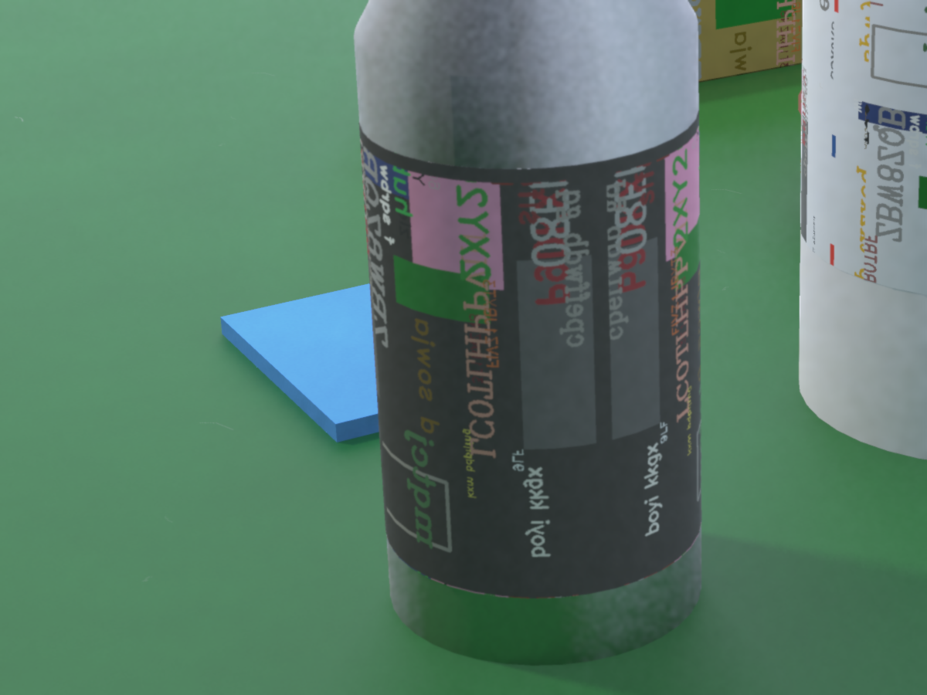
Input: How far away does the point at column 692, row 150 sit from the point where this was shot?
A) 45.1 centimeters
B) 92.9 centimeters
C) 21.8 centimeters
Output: A)
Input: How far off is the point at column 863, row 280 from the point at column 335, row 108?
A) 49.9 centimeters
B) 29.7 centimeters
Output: B)
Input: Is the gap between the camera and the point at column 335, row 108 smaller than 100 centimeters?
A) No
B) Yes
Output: B)
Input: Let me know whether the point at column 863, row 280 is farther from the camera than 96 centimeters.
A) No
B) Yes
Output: A)
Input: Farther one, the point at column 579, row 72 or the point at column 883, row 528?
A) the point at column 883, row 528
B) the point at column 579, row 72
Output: A)
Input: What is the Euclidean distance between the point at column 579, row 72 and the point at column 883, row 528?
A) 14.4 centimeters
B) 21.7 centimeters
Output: A)
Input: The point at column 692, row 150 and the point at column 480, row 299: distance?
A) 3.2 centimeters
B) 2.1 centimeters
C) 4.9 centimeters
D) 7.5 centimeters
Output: C)
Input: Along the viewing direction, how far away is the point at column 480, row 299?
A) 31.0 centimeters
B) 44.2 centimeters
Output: B)
